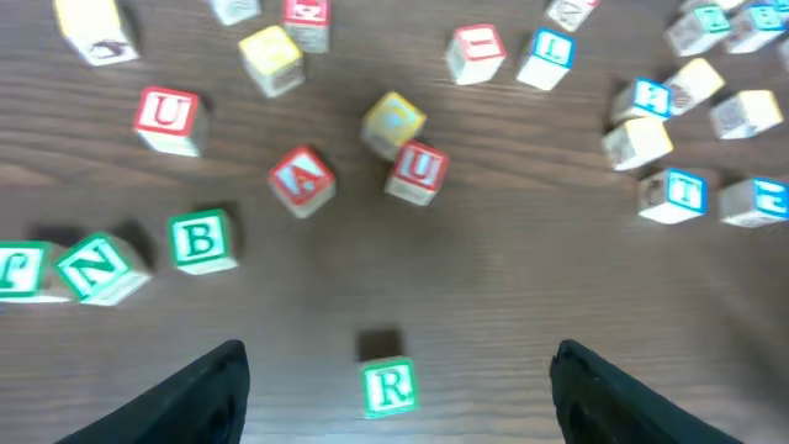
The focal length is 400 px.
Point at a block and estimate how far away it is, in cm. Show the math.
Pixel: (475, 56)
Endpoints: (447, 59), (505, 48)
Size in the image = sqrt((505 - 447)^2 + (59 - 48)^2) = 59 px
Real size ≈ 4.5 cm
Distance = focal length * real size / size in the image = 400 * 4.5 / 59 = 30.5 cm
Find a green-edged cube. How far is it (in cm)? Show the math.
Pixel: (390, 386)
Endpoints: (384, 359), (394, 414)
Size in the image = sqrt((394 - 384)^2 + (414 - 359)^2) = 56 px
Real size ≈ 3.0 cm
Distance = focal length * real size / size in the image = 400 * 3.0 / 56 = 21.4 cm
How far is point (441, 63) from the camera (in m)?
0.327
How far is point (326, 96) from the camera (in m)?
0.300
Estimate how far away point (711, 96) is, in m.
0.375
